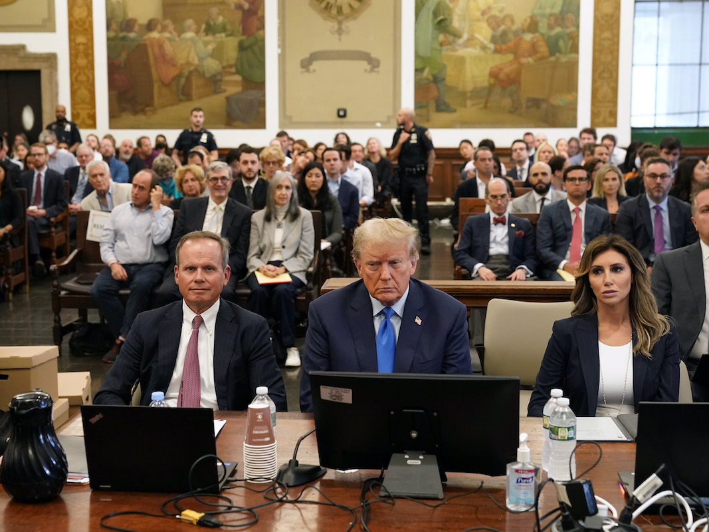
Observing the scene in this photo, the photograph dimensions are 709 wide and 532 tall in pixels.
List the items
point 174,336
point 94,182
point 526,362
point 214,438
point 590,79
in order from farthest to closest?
1. point 590,79
2. point 94,182
3. point 526,362
4. point 174,336
5. point 214,438

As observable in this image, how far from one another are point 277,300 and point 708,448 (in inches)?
171

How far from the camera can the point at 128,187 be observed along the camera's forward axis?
7739 millimetres

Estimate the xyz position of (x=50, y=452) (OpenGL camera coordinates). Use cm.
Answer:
(-77, -47, -210)

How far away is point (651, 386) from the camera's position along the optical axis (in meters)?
2.93

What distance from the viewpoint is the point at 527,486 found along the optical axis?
1997mm

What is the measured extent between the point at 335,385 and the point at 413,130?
361 inches

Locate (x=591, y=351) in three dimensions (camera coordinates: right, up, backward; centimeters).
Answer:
(86, -31, -296)

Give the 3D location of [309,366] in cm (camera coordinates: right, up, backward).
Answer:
(-16, -35, -290)

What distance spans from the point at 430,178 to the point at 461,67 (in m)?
3.63

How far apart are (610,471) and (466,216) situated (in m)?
5.27

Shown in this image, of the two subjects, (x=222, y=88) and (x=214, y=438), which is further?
(x=222, y=88)

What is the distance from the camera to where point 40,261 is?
9.21m

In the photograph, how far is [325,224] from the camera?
741 cm

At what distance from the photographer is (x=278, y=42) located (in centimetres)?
1439

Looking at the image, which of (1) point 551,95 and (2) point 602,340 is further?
(1) point 551,95

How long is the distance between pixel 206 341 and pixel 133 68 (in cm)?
1253

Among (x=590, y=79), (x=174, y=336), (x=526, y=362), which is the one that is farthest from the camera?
(x=590, y=79)

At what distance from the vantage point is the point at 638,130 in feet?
48.4

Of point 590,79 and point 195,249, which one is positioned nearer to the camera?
point 195,249

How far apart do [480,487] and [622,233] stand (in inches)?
173

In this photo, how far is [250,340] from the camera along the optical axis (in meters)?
3.05

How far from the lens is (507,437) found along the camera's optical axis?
2.08 meters
